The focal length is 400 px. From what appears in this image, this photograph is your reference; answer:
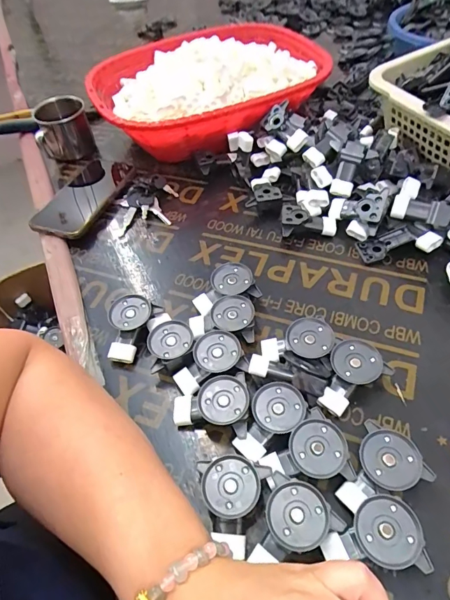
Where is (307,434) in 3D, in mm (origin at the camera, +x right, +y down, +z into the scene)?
(65, 106, 314)

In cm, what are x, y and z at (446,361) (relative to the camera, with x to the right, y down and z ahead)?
(20.7, 5.8, 37.3)

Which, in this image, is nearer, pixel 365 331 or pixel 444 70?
pixel 365 331

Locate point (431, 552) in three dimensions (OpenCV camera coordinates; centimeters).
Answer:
(14.7, 18.0, 28.5)

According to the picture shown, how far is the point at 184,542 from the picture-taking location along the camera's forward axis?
23.5 cm

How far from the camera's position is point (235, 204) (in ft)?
1.77

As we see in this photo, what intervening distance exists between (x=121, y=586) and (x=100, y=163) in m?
0.59

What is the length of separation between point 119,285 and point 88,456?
0.746 feet

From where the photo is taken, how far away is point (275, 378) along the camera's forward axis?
34.4 centimetres

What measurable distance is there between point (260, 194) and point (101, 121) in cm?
36.5

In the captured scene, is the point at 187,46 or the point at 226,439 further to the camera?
the point at 187,46

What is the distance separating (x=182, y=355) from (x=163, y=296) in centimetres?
9.9

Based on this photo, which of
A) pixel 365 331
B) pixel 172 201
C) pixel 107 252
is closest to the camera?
pixel 365 331

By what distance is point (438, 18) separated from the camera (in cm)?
66.8

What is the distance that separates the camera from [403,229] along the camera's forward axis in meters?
0.46

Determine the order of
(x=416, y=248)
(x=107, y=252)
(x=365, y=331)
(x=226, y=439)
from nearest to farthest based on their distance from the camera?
(x=226, y=439) < (x=365, y=331) < (x=416, y=248) < (x=107, y=252)

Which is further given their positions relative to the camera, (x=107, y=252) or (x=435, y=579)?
(x=107, y=252)

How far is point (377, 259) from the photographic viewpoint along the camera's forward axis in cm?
45.4

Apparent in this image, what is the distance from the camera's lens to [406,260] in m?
0.45

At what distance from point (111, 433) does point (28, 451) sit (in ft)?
0.18

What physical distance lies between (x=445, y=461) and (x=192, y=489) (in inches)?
8.06

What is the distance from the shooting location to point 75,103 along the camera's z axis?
61.3cm

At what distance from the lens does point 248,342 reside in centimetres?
38.8
